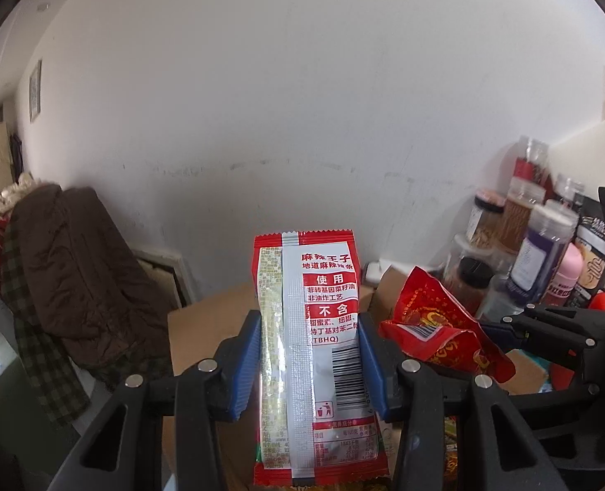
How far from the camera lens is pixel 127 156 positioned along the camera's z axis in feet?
1.94

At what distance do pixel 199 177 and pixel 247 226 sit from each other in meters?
0.17

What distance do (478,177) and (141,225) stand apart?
35.53 inches

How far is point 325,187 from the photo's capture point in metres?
0.46

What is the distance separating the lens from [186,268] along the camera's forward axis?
71.6 cm

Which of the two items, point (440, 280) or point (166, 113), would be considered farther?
point (166, 113)

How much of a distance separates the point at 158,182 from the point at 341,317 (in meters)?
0.66

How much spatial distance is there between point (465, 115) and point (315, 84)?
25.7 cm

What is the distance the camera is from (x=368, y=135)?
390mm

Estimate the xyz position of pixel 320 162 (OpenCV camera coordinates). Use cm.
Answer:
(3.3, -15.0, 44.2)

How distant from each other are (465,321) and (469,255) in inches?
11.38

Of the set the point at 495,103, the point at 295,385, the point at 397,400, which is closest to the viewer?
the point at 397,400

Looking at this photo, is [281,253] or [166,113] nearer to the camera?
[281,253]

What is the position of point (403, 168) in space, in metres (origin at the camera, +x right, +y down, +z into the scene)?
(0.173, -0.133, 0.396)

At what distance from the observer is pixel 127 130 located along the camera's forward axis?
1.792 ft

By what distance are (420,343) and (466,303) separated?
0.28m

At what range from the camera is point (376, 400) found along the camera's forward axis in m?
0.07

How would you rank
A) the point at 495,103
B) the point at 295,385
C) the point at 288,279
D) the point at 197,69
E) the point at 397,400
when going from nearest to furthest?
the point at 397,400
the point at 295,385
the point at 288,279
the point at 495,103
the point at 197,69

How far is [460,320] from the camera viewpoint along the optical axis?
123mm

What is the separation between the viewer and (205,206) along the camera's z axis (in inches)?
22.81

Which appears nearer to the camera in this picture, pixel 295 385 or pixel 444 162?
pixel 295 385

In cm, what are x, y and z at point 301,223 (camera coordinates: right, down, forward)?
(-0.1, -4.5, 51.6)

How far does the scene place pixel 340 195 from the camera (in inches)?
18.11
